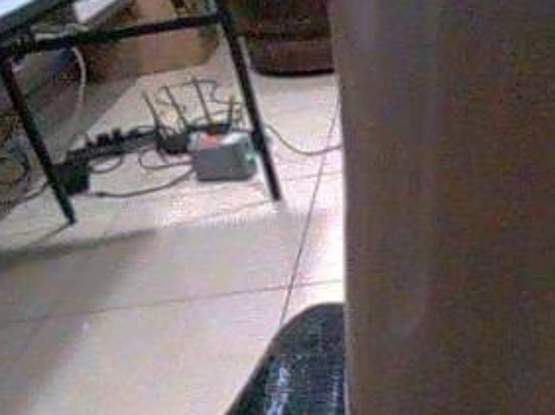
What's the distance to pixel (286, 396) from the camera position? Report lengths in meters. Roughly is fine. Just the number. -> 0.07
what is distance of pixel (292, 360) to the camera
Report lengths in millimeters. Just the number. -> 71
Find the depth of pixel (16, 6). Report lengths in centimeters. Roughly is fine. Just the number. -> 95
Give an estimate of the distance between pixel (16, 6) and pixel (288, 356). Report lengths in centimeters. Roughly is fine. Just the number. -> 96
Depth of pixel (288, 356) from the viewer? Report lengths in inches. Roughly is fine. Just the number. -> 3
